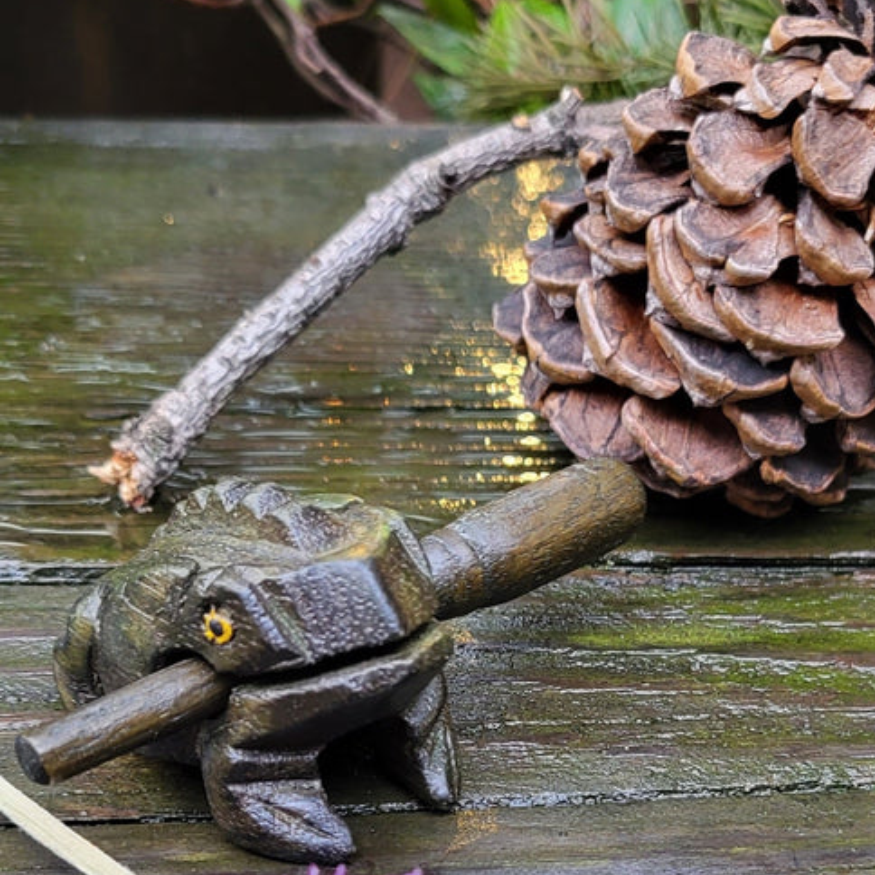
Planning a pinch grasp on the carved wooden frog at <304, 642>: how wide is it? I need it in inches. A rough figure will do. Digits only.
2
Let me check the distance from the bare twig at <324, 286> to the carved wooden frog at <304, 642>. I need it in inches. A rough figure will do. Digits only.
5
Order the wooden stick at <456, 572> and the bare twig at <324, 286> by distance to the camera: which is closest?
wooden stick
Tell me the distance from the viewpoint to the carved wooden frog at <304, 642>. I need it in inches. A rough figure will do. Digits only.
9
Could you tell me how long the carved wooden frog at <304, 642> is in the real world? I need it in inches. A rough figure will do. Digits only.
3
